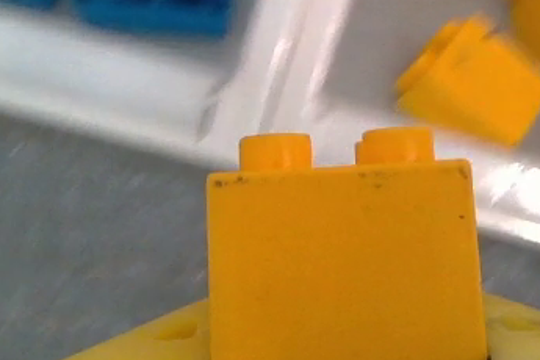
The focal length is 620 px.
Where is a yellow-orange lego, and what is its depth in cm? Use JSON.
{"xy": [348, 320], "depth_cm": 7.0}
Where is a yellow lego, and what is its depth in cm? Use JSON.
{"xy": [473, 85], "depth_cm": 20.3}
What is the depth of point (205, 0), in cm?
20.3
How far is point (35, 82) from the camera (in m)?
0.168
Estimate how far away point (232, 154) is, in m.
0.176
